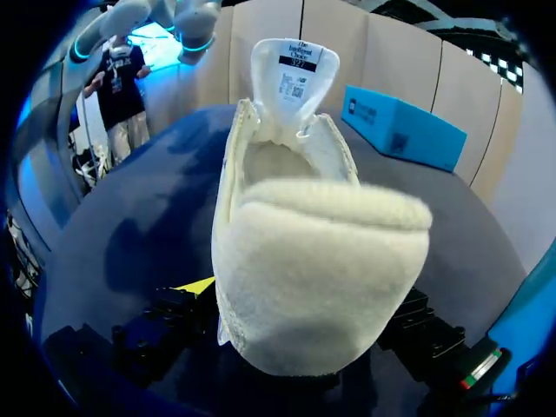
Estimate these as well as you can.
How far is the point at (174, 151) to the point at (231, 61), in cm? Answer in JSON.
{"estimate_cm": 172.4}
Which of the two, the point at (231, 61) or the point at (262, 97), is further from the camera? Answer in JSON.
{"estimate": "point at (231, 61)"}
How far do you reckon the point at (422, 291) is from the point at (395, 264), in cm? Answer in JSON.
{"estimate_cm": 15.1}
